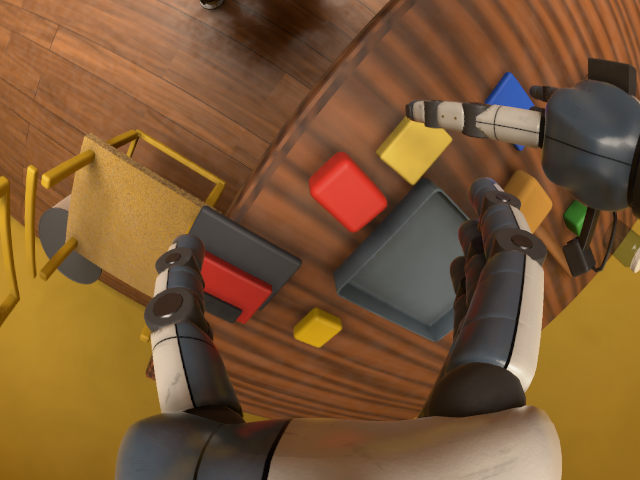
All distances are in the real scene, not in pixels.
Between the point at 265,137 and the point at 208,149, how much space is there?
0.234 meters

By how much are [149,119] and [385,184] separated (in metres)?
1.025

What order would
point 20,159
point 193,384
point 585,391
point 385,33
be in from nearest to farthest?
point 193,384
point 385,33
point 585,391
point 20,159

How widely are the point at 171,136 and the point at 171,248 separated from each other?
1055 millimetres

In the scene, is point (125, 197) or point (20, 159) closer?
point (125, 197)

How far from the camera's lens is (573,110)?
0.292 ft

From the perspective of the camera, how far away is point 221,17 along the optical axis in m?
0.725

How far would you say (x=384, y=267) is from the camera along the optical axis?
0.418 metres

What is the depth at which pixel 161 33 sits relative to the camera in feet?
2.348

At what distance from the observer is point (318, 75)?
886 mm

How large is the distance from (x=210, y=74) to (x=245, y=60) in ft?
0.459

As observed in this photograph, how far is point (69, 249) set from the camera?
603 millimetres

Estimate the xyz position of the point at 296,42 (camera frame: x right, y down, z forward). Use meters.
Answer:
(-0.083, -0.702, 0.811)

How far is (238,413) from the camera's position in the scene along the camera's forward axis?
0.066m

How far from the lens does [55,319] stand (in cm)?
92.4

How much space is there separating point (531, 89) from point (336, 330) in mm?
439

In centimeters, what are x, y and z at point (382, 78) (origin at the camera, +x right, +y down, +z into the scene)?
(7.1, -18.5, 27.5)

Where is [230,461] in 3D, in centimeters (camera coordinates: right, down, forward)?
(-1.1, 2.7, 2.5)

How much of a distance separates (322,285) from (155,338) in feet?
1.186

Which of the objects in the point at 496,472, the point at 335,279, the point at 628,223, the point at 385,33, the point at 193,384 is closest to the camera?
the point at 496,472

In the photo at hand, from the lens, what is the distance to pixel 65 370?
0.809m

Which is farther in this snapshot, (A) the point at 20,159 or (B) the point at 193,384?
(A) the point at 20,159

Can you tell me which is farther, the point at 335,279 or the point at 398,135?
the point at 335,279
